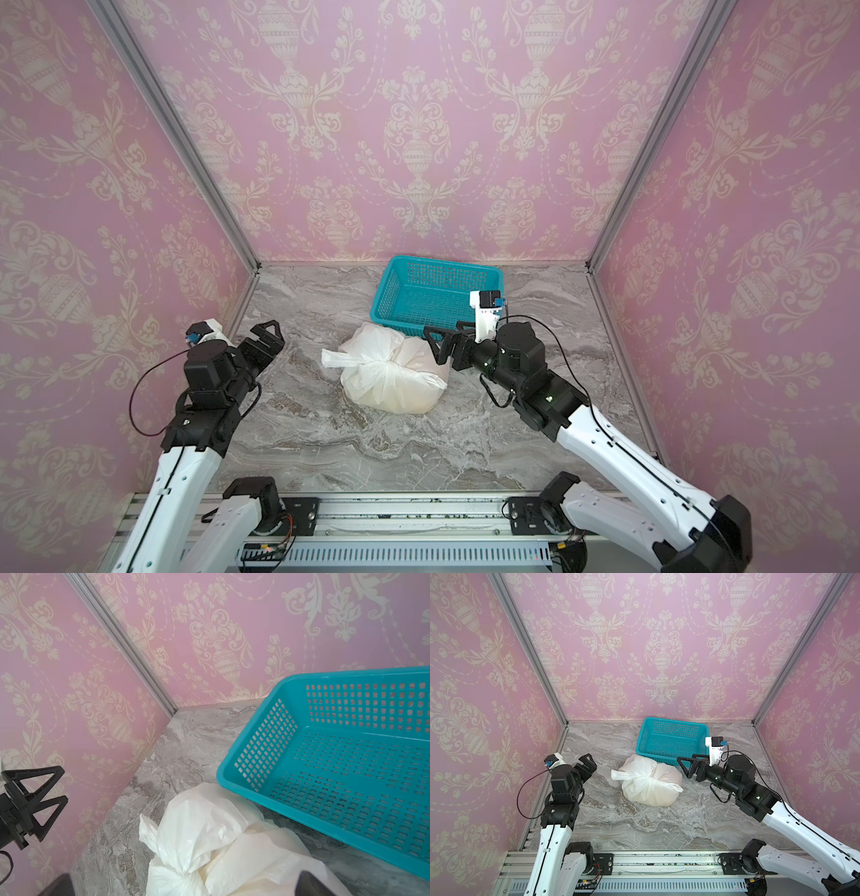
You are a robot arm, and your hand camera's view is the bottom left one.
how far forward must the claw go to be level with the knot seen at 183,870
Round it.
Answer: 0.13 metres
